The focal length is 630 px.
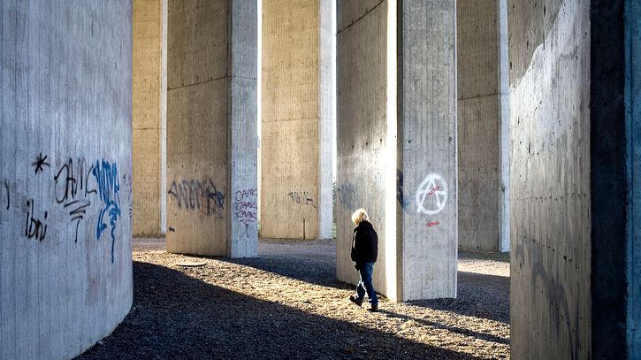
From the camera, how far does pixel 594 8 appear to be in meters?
2.91

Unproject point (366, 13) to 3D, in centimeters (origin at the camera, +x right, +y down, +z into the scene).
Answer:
(89, -322, 1227)

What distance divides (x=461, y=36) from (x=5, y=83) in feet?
56.3

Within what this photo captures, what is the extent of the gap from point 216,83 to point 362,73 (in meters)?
6.43

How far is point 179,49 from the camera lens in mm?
18496

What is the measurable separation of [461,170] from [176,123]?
906 cm

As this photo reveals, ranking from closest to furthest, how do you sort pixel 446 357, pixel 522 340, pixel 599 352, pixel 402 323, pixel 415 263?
pixel 599 352 < pixel 522 340 < pixel 446 357 < pixel 402 323 < pixel 415 263

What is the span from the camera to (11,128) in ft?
17.3

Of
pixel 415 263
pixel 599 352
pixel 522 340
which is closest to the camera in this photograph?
pixel 599 352

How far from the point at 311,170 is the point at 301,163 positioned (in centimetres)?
54

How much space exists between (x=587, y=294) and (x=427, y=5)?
875 centimetres

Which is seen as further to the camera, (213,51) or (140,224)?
(140,224)

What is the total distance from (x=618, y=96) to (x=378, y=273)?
30.2 ft

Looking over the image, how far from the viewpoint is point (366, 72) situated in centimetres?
1221

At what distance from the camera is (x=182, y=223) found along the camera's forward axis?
18.4 meters

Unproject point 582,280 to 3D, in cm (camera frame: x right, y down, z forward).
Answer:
(128, 49, 312)

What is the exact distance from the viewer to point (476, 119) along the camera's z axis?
65.5ft

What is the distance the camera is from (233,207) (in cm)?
1720

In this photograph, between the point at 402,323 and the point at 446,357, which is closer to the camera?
the point at 446,357

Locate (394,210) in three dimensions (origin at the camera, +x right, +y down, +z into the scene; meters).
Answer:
(1.27, 0.51, 10.85)

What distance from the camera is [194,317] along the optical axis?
9392 millimetres

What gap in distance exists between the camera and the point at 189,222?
18183 millimetres

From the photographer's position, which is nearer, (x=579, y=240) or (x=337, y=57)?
(x=579, y=240)
